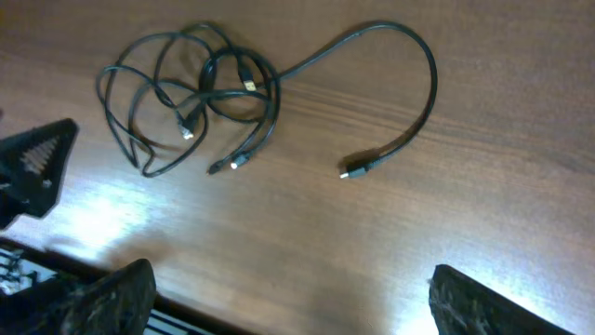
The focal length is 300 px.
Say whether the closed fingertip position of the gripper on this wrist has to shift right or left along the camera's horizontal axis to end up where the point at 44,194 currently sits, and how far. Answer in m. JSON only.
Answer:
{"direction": "left", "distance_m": 0.210}

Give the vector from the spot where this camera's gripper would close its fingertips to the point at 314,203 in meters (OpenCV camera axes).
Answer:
(0.026, 0.012, 0.295)

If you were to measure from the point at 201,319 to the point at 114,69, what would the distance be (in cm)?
39.8

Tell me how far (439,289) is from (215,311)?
16.62 inches

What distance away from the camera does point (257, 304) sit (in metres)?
0.42

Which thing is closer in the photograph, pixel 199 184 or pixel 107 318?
pixel 107 318

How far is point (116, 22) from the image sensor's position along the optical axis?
44.8 cm

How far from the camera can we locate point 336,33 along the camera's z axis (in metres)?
0.37

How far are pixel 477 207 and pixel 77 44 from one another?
612 millimetres

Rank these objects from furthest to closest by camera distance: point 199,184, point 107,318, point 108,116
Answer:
point 108,116
point 199,184
point 107,318

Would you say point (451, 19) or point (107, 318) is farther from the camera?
point (451, 19)

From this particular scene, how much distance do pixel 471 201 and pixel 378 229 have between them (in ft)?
0.36

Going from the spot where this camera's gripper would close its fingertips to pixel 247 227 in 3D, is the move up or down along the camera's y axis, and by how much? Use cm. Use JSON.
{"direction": "down", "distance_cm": 4.9}

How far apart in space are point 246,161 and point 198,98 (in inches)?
4.47

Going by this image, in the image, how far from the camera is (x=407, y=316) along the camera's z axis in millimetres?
370

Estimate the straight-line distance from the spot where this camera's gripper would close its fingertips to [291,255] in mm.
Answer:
320

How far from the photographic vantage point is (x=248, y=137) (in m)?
0.40

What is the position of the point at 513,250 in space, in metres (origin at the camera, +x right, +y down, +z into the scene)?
(0.246, 0.095, 0.336)

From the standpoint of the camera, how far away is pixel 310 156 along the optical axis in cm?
38.7

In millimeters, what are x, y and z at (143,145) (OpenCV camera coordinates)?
(-226, -31, 449)

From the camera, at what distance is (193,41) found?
0.42 m

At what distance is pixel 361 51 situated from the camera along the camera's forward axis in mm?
363

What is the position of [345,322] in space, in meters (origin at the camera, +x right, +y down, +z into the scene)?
(0.066, 0.203, 0.391)

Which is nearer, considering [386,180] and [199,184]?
[386,180]

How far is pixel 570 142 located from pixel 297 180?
11.85 inches

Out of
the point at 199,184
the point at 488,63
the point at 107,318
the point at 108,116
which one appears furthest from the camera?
the point at 108,116

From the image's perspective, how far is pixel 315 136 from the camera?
384 mm
